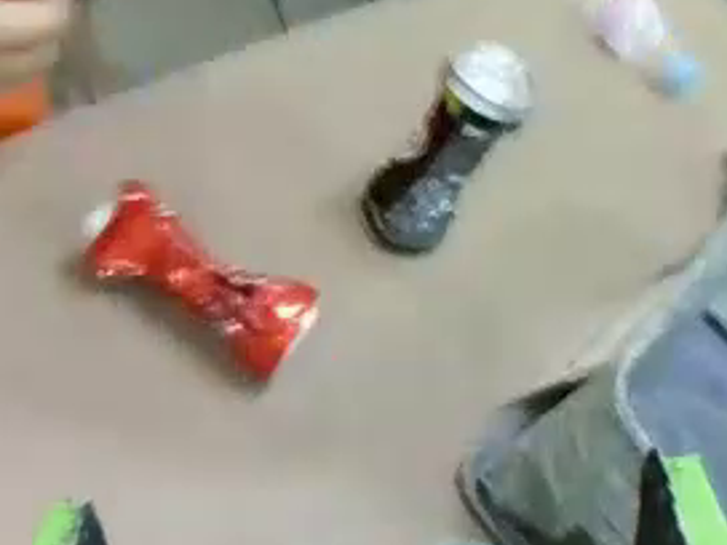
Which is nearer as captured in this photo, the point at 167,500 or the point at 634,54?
the point at 167,500

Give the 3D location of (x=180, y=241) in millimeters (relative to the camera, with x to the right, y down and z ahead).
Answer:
(-90, -15, 472)

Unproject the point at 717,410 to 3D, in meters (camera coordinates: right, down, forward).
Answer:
(0.222, 0.087, 0.576)

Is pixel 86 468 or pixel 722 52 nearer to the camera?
pixel 86 468

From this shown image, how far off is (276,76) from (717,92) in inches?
17.89

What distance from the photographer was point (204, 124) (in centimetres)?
59.4

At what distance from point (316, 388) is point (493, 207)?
20.8cm

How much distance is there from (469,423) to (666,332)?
4.61 inches

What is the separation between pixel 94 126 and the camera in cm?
56.0

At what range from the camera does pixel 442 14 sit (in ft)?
2.53

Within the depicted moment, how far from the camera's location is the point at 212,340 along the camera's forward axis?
0.49 metres

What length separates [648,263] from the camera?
664 millimetres

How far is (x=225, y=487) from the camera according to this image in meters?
0.45

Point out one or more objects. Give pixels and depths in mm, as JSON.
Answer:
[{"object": "dark can", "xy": [445, 145], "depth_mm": 524}, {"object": "red can", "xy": [199, 287], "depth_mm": 466}]

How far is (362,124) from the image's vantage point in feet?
2.12

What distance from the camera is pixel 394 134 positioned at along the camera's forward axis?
2.137 ft

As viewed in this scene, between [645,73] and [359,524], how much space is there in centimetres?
54.7

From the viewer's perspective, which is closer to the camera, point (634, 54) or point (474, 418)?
point (474, 418)
